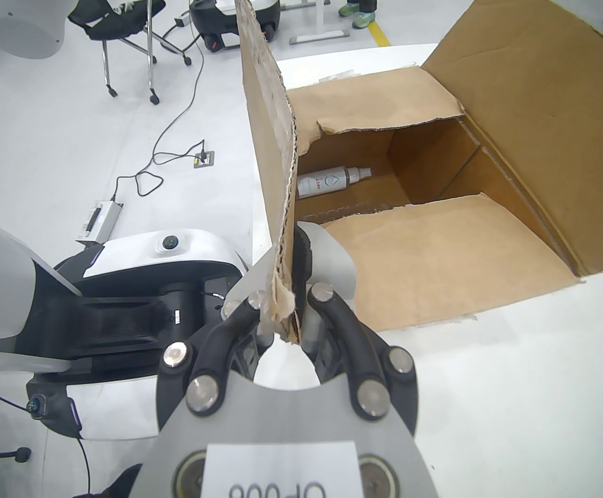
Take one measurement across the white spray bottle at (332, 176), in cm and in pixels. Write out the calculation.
Real size ~ 3.8 cm
Edge pixels: (331, 168), (336, 191)
Apparent size = sqrt((336 - 331)**2 + (191 - 168)**2) = 24 px
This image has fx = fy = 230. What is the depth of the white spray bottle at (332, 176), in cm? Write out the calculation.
Depth = focal length * real size / apparent size = 230 * 3.8 / 24 = 36.4 cm
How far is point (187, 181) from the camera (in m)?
1.239
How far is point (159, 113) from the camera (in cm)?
151.3
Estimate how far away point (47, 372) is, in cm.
53.9
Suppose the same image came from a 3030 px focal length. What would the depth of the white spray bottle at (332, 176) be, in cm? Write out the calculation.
Depth = focal length * real size / apparent size = 3030 * 3.8 / 24 = 479.8 cm
